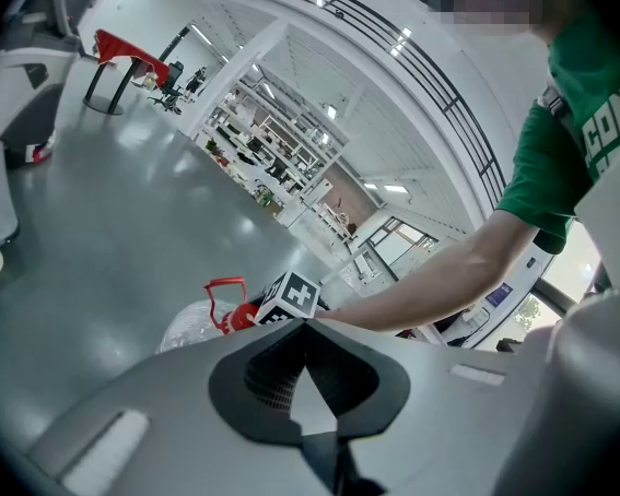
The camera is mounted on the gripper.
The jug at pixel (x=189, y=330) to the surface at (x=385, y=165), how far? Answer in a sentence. Measured point to point, the jug at pixel (x=189, y=330) and the surface at (x=385, y=165) are 17.0 feet apart.
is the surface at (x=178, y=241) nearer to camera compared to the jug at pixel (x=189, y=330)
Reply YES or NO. NO.
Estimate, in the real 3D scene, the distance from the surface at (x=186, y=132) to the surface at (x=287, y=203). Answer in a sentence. distance from the surface at (x=186, y=132) to the surface at (x=287, y=203) is roughly 6.6 feet
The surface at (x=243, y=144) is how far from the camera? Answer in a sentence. The distance from the camera to the surface at (x=243, y=144) is 7.0 feet.
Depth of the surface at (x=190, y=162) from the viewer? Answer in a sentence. From the look of it, the surface at (x=190, y=162) is 5.1 feet from the camera.
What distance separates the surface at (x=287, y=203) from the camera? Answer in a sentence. The surface at (x=287, y=203) has a depth from the camera of 7.9 feet.
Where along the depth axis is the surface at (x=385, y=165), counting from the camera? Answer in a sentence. The estimated depth of the surface at (x=385, y=165) from the camera is 13.6 feet.
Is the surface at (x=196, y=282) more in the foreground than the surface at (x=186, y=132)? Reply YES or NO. YES.
